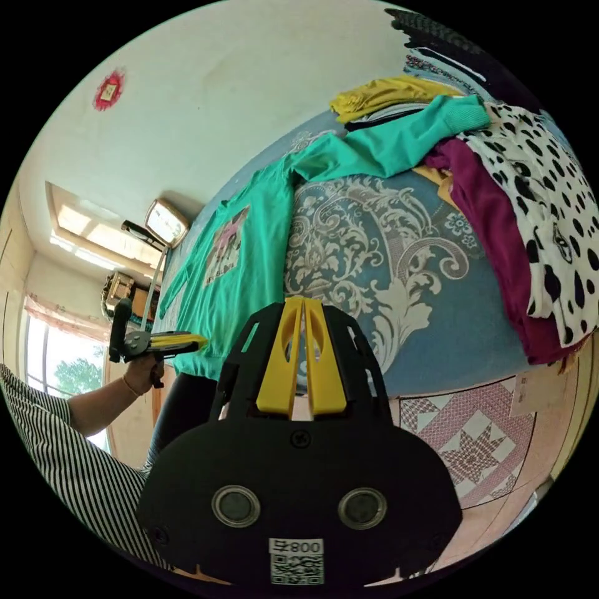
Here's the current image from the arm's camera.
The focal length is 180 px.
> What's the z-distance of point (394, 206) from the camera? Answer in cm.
The camera is 27.9 cm from point (394, 206).
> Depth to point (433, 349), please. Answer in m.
I'd say 0.187 m.
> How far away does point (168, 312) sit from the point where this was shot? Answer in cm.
Maybe 105.6 cm.
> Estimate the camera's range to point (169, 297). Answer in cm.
About 109.9 cm.
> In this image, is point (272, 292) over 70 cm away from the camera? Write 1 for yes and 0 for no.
0
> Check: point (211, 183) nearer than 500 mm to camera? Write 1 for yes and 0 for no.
0
